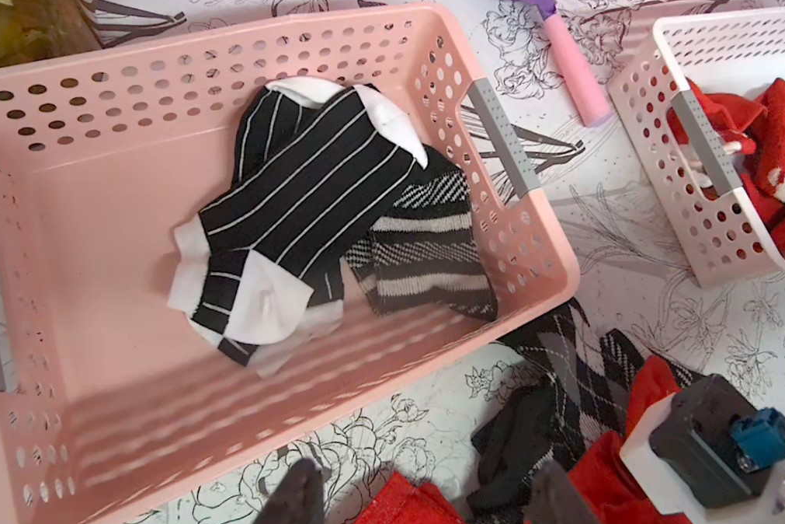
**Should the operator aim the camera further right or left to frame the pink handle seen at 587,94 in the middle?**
Right.

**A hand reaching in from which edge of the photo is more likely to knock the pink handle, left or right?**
Right.

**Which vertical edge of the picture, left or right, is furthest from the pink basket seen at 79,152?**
Right.

